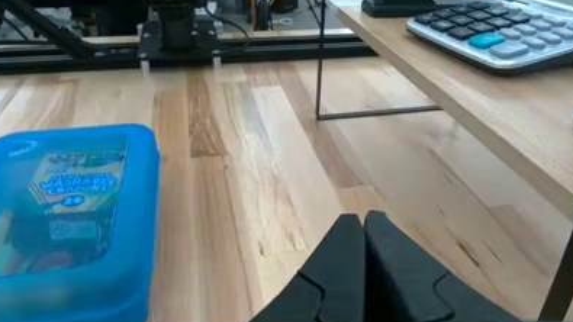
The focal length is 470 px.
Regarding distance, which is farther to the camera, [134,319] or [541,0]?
[541,0]

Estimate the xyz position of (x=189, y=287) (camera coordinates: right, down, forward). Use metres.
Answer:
(-0.069, 0.091, 0.339)

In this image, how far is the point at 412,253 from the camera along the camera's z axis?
80 millimetres

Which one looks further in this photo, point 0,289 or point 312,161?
point 312,161

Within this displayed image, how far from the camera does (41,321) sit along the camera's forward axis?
0.260 meters

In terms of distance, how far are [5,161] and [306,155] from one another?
277mm

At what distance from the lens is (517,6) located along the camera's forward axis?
1.200ft

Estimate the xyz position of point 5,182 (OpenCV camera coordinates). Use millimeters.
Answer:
(-212, 16, 362)

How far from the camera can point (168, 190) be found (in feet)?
1.468

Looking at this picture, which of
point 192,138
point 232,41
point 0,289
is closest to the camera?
point 0,289

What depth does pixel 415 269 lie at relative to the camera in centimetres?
7.4

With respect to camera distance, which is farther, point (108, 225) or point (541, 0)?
point (541, 0)

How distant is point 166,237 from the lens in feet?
1.276

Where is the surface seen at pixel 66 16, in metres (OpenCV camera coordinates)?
(-0.480, -0.316, 1.036)

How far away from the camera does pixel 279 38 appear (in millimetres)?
806

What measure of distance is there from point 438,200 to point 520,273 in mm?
104

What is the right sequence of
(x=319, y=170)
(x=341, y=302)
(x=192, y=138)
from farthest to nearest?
(x=192, y=138)
(x=319, y=170)
(x=341, y=302)

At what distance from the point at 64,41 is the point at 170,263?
0.488 m

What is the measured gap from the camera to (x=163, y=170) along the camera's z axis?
478 millimetres

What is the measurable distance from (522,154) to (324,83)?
1.585ft

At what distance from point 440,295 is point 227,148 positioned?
0.461 m

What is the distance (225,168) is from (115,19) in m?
0.743

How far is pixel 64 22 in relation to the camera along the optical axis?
1025 mm
